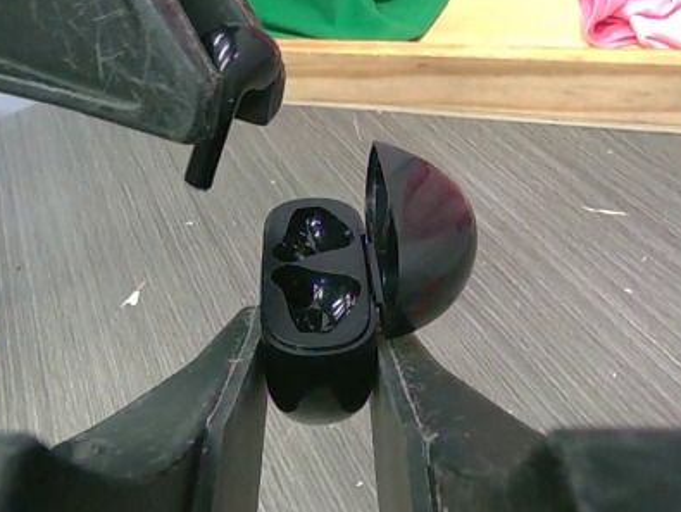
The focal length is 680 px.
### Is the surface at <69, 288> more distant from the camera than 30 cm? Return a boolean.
True

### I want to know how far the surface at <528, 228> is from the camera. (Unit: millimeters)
400 mm.

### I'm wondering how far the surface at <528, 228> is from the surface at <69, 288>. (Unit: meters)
0.295 m.

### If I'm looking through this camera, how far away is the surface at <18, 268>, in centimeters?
47.1 cm.

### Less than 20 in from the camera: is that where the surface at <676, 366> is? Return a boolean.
True

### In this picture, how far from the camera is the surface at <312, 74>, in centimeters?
51.4 cm.

